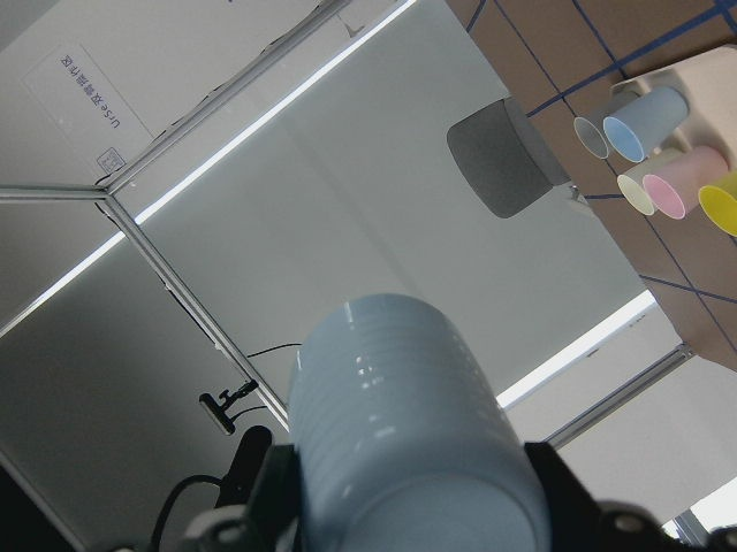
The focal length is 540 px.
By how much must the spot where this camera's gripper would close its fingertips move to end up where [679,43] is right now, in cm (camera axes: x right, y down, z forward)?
(35.9, -33.7, 47.8)

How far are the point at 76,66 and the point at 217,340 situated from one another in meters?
1.805

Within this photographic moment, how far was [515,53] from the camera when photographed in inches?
42.31

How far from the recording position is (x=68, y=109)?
2.445 meters

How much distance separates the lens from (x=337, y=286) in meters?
2.463

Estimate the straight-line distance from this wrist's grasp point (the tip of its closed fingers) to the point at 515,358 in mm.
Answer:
2437

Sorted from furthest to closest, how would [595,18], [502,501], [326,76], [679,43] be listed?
[326,76]
[595,18]
[679,43]
[502,501]

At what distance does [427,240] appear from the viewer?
241.2cm

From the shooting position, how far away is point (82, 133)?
8.072 feet

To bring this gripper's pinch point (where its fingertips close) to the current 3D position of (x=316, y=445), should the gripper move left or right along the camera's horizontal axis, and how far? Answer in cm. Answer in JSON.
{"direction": "left", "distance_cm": 2.6}

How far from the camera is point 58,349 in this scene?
8.269 feet

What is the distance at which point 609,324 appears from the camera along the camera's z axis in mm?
2439

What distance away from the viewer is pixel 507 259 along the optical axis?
2.409 metres

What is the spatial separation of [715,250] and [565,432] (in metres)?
0.663

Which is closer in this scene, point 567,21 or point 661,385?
point 567,21

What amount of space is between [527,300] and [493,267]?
0.222 metres

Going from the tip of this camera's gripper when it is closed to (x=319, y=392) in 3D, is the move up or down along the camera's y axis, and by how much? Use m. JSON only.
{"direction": "up", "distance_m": 0.024}

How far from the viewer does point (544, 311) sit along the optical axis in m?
2.441

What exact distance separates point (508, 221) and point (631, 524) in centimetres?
236.1

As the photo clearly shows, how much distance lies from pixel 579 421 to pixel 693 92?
3.059 ft

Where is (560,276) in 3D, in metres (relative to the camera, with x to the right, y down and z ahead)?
(0.852, 0.002, 2.412)

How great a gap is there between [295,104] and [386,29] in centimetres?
50.2

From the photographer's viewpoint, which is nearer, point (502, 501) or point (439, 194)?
point (502, 501)

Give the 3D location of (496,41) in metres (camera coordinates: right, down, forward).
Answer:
(0.262, -0.489, 1.116)

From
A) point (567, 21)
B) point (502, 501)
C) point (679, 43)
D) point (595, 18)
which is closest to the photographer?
point (502, 501)

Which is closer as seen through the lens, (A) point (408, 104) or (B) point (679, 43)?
(B) point (679, 43)

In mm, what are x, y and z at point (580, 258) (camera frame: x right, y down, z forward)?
(939, -80, 2395)
